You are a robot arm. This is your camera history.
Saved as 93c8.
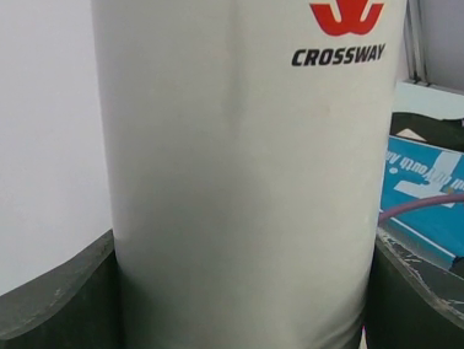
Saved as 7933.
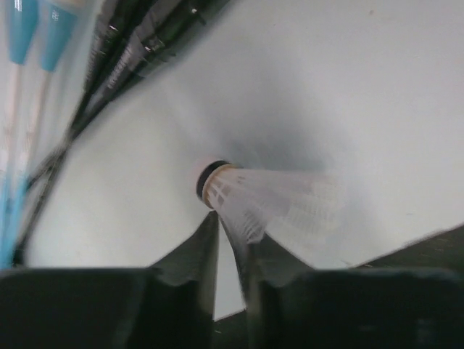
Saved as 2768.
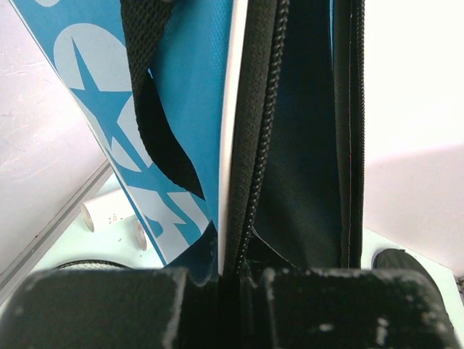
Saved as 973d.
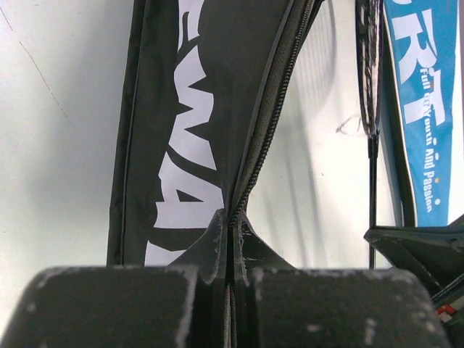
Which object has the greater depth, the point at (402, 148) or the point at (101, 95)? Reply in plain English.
The point at (402, 148) is further.
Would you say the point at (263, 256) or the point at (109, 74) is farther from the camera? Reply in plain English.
The point at (109, 74) is the farther one.
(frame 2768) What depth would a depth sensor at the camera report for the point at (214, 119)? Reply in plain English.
I'd say 7.7 cm.
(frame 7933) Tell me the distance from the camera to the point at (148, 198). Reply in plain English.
About 20.5 cm from the camera.
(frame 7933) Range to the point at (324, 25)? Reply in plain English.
Approximately 13.6 cm.
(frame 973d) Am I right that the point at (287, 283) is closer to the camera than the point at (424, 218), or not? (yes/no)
yes
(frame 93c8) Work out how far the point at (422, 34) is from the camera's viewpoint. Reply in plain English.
91.8 cm or so.
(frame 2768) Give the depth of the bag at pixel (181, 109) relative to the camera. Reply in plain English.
Somewhere near 8.7 cm.
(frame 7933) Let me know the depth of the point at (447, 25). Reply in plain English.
11.6 cm or so.
